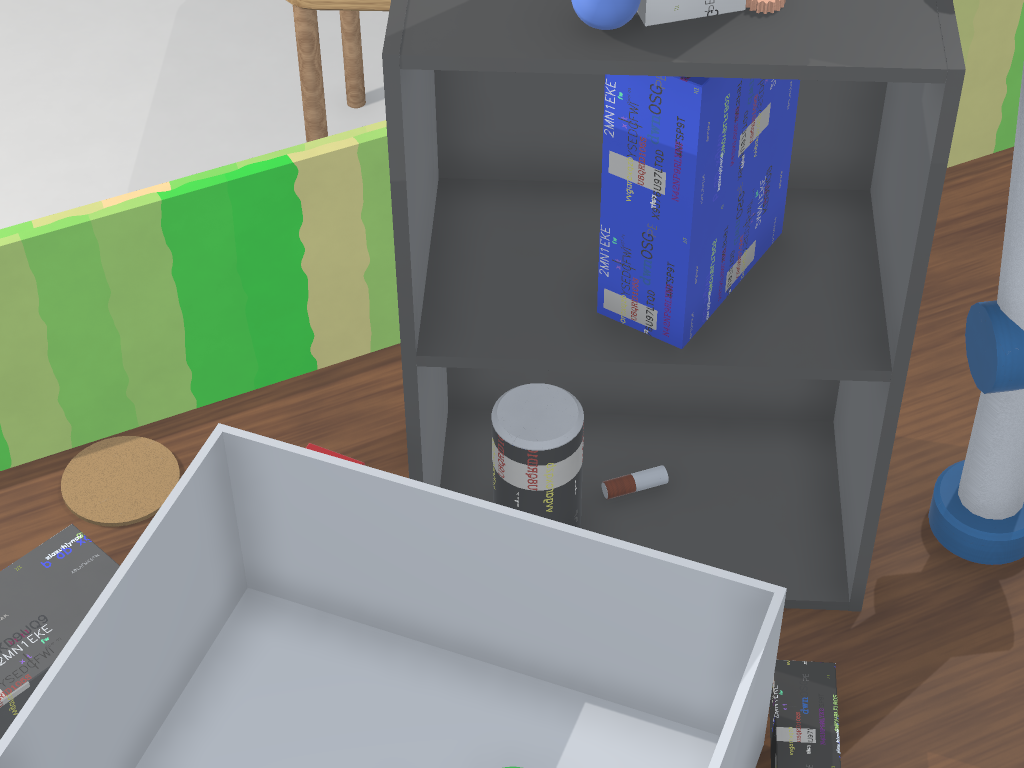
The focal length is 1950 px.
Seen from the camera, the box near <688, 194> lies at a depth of 1.18m.
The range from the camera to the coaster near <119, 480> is 1.52m.
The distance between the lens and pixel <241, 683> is 1.38m.
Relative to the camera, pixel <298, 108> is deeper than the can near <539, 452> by 1.52m.
